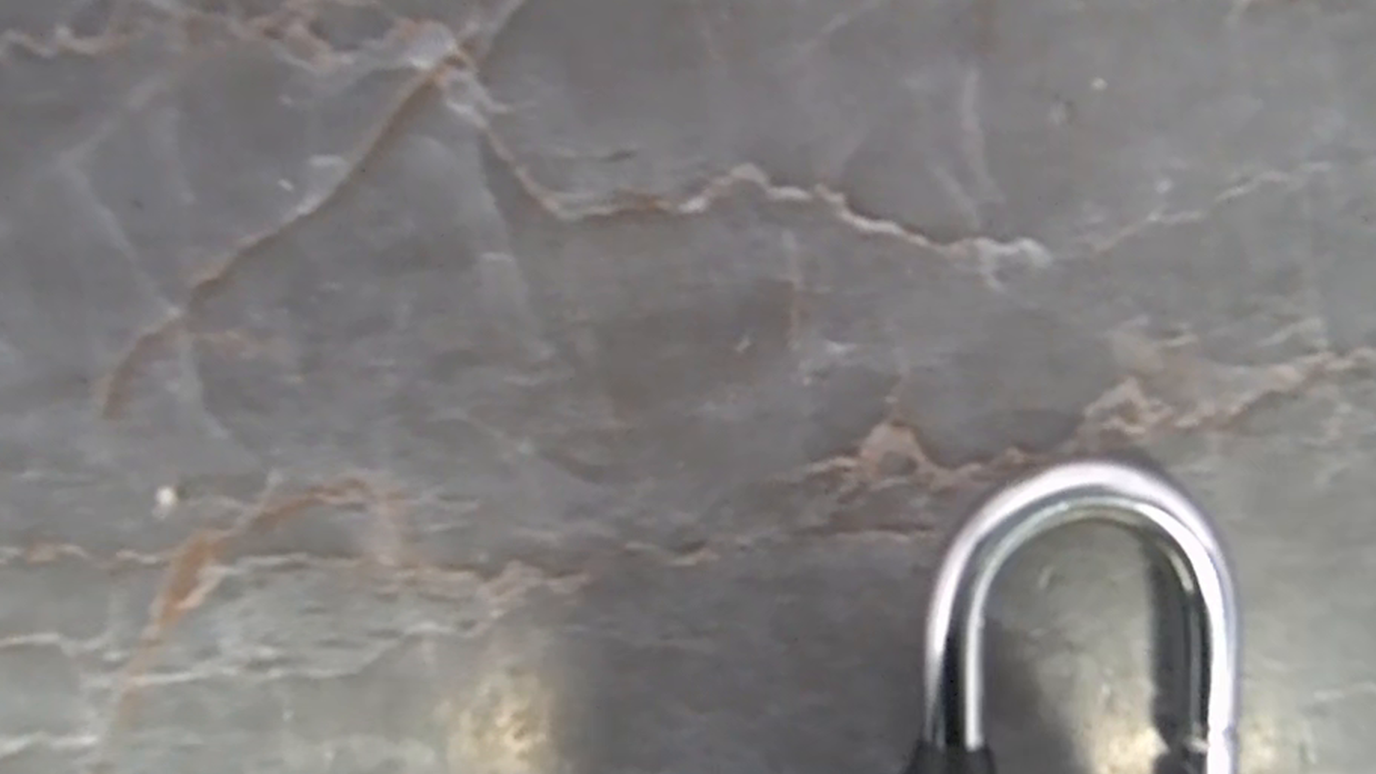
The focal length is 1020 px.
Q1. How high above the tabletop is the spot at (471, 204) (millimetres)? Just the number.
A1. 0

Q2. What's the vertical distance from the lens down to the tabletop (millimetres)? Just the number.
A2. 98

